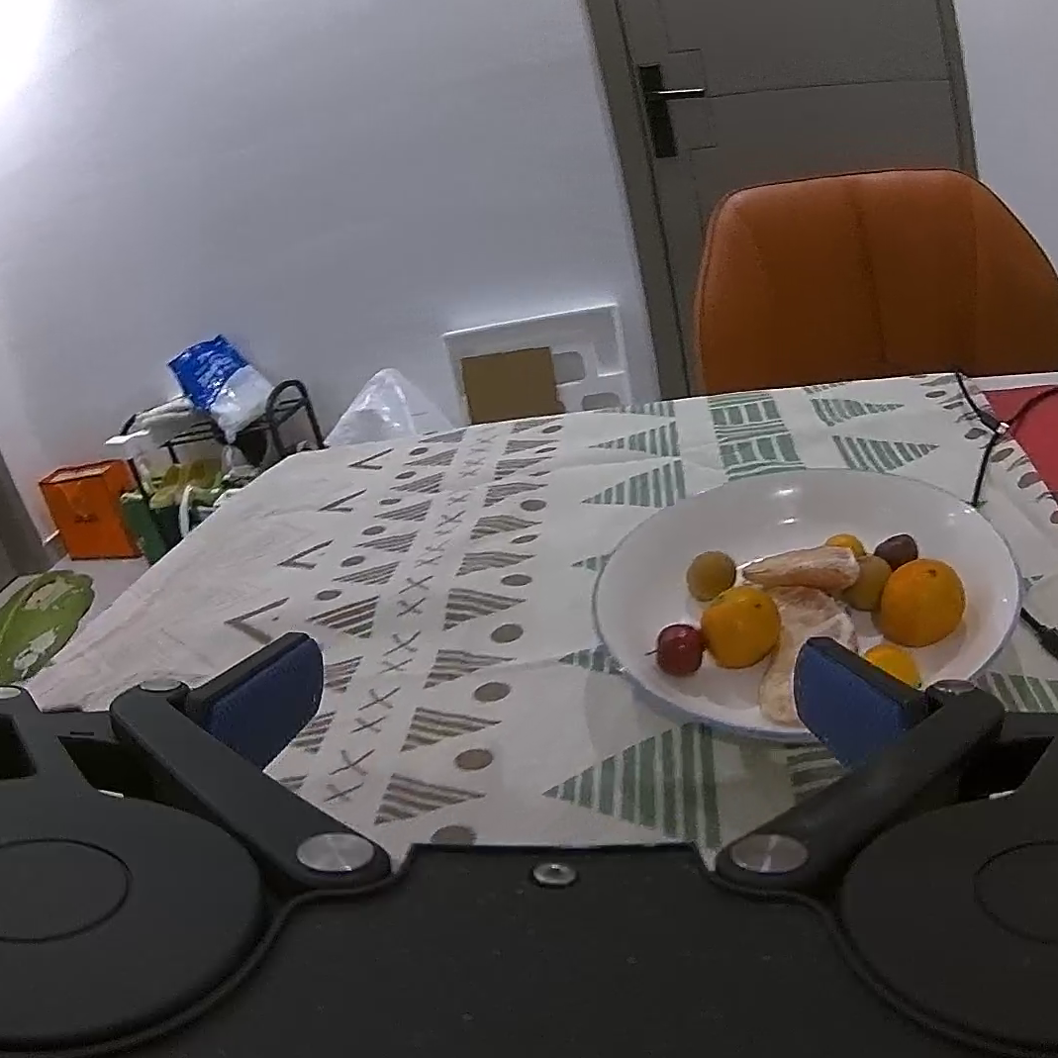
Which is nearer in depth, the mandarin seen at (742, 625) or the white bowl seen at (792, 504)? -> Of the mandarin seen at (742, 625) and the white bowl seen at (792, 504), the camera is closer to the mandarin.
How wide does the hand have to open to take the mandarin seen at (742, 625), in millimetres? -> Width-wise, the mandarin seen at (742, 625) comes in at 36 mm.
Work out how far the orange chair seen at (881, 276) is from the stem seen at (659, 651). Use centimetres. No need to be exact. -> The straight-line distance between the orange chair seen at (881, 276) and the stem seen at (659, 651) is 68 cm.
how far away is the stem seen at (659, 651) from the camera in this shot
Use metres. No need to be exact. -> Measured from the camera, the stem seen at (659, 651) is 0.32 m away.
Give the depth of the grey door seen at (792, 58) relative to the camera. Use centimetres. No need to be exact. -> The z-distance from the camera to the grey door seen at (792, 58) is 148 cm.
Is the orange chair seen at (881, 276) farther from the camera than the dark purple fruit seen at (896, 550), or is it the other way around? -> Out of the orange chair seen at (881, 276) and the dark purple fruit seen at (896, 550), the one further from the camera is the orange chair.
